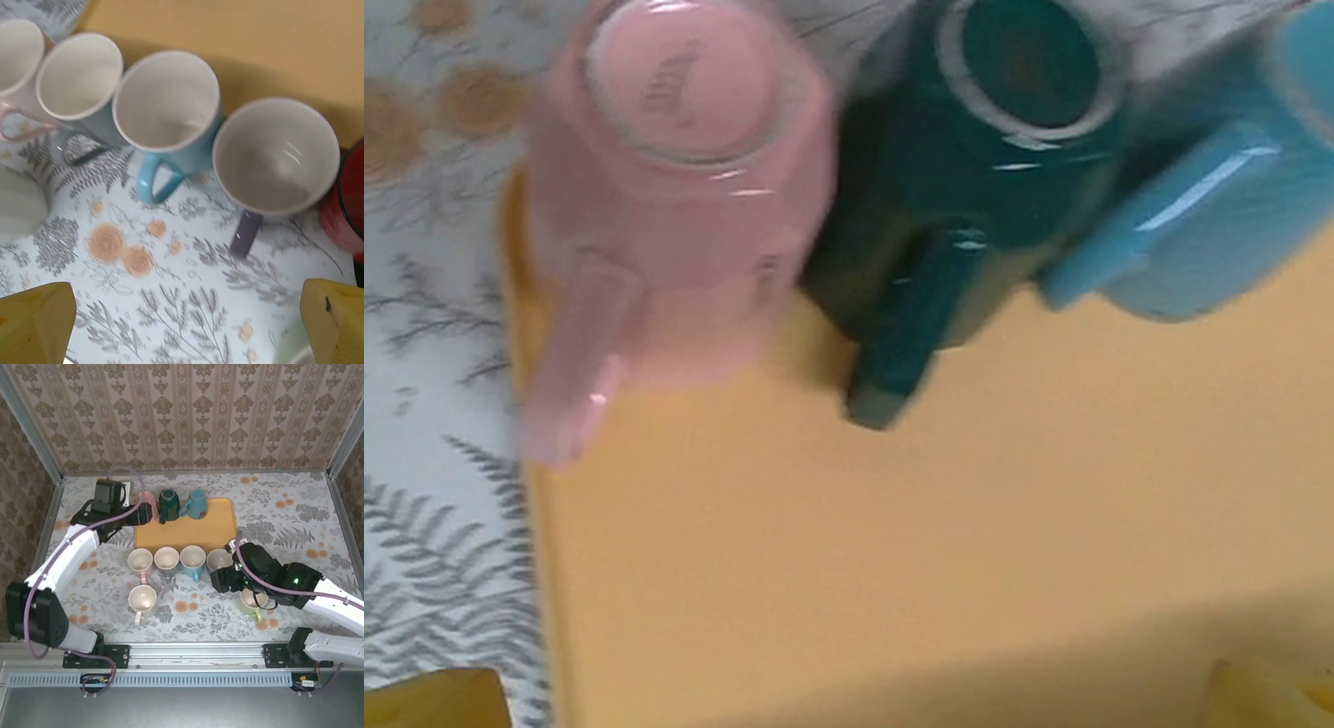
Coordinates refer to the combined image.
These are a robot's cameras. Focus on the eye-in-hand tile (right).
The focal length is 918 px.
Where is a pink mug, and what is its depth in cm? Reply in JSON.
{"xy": [679, 191], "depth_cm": 19.6}
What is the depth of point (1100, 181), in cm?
23.5
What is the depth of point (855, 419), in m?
0.275
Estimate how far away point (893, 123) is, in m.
0.232
